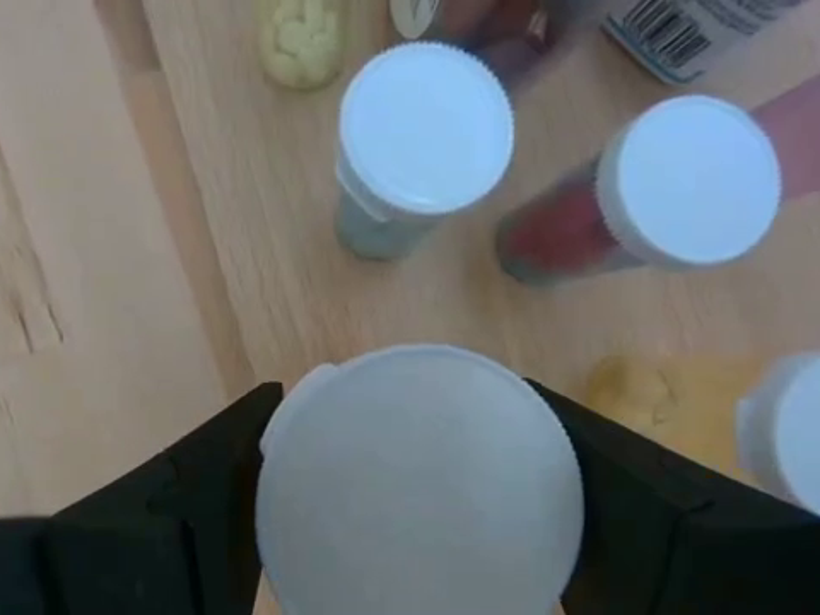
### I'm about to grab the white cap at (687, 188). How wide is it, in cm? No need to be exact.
3 cm

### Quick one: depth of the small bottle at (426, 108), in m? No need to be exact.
0.08 m

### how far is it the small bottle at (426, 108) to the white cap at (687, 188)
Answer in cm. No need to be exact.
4 cm

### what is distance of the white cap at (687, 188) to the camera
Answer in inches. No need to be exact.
3 in

